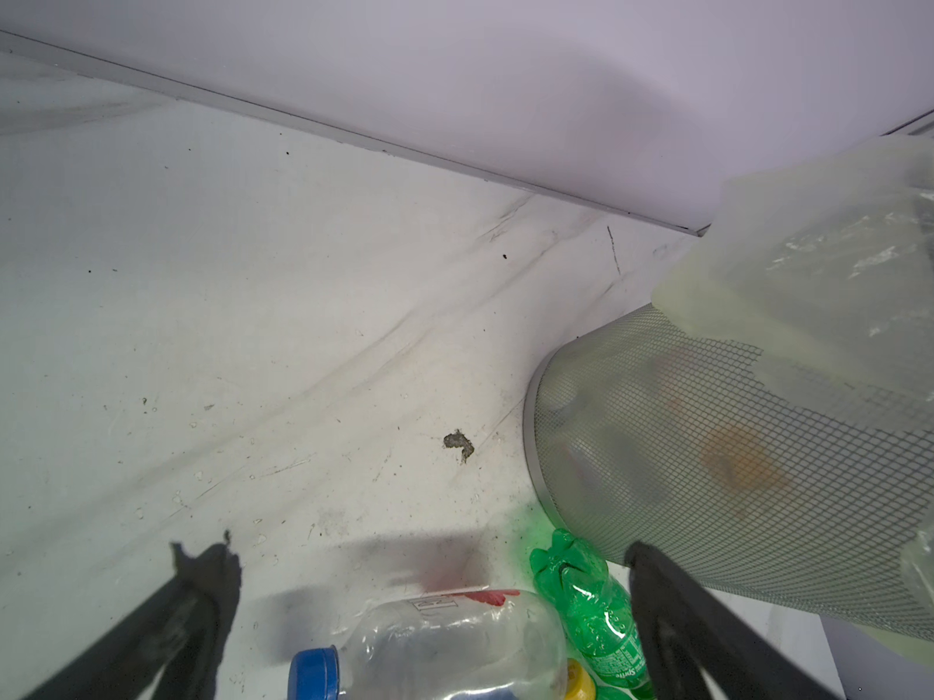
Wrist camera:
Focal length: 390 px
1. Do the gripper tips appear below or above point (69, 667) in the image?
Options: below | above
above
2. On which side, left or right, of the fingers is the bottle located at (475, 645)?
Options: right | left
right
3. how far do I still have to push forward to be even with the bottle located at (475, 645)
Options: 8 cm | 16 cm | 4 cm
8 cm
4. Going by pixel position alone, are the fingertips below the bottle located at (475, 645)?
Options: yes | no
no
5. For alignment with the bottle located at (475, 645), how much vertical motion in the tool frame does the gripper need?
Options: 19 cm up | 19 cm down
19 cm down
